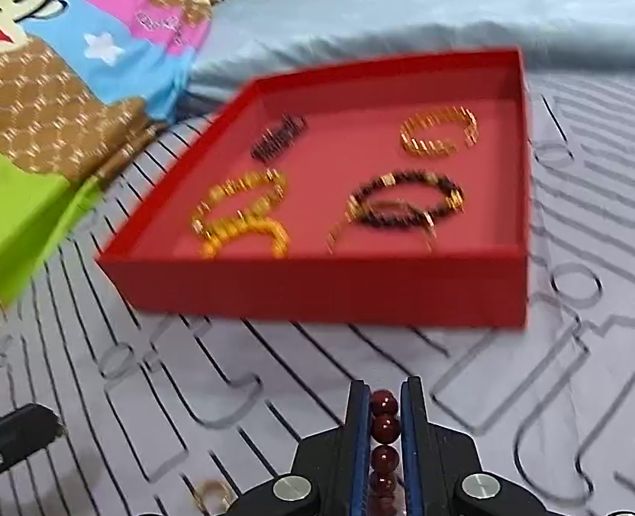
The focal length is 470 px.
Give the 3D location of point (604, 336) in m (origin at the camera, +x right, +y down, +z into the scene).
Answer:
(0.127, 0.034, 0.181)

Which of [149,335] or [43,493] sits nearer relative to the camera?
[43,493]

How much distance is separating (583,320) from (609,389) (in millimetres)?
39

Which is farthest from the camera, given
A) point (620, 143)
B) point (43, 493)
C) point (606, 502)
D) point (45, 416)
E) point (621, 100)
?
point (621, 100)

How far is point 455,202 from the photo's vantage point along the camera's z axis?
0.267 meters

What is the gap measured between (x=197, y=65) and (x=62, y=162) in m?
0.223

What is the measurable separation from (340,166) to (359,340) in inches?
6.40

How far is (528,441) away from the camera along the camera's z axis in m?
0.162

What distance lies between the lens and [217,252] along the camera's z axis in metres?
0.312

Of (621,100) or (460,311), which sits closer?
(460,311)

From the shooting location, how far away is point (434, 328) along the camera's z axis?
214 millimetres

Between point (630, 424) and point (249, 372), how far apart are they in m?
0.178

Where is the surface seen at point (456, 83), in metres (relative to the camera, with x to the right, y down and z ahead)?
(0.109, -0.144, 0.356)

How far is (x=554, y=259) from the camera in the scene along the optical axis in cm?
22.1

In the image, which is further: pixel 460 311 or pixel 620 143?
pixel 620 143

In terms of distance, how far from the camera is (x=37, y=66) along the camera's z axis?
473 millimetres

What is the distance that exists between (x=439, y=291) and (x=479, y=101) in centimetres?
23.4

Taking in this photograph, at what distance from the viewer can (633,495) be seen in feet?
0.422

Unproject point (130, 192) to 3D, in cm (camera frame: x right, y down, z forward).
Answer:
(-18.3, -6.4, 43.4)

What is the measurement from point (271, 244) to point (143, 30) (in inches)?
21.18

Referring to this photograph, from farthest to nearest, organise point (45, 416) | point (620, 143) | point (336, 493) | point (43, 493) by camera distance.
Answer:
point (620, 143)
point (43, 493)
point (45, 416)
point (336, 493)

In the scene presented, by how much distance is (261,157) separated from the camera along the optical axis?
387mm

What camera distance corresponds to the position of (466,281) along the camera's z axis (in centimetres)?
18.3
